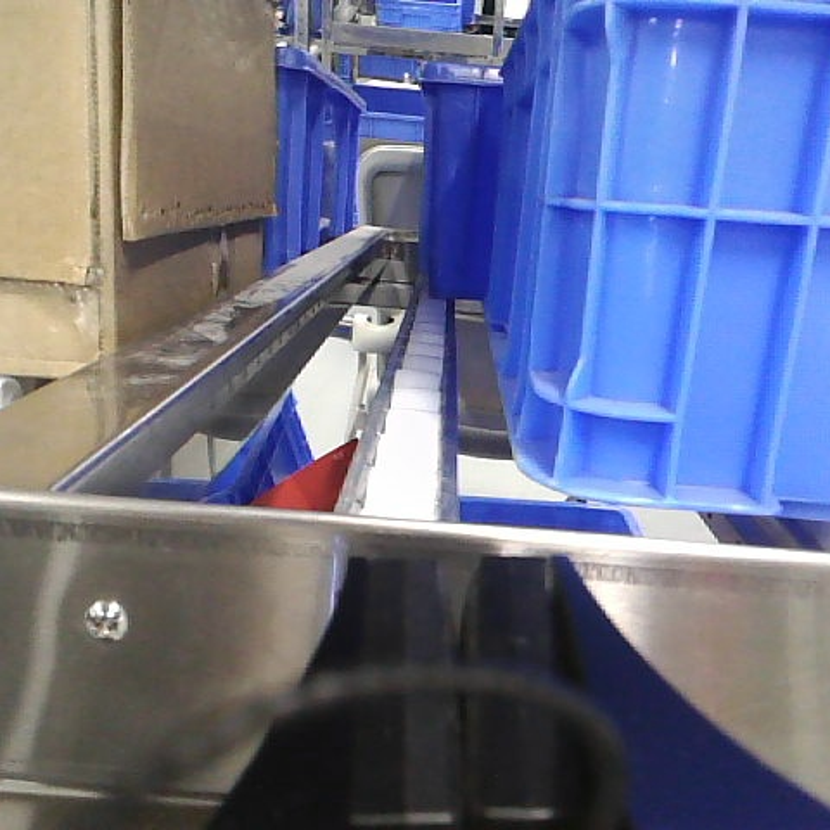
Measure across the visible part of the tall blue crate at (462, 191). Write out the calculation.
Actual size: about 17.2 cm
Edges: (462, 66), (462, 298)
Apparent size = 298 - 66 = 232 px
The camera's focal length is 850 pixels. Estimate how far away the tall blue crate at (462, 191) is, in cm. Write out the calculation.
Distance from the camera = focal length * actual size / apparent size = 850 * 17.2 / 232 = 63.0 cm
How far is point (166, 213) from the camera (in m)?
0.37
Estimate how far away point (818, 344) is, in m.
0.24
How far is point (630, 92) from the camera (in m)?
0.23
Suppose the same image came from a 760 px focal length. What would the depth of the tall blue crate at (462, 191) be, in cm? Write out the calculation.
Distance from the camera = focal length * actual size / apparent size = 760 * 17.2 / 232 = 56.3 cm
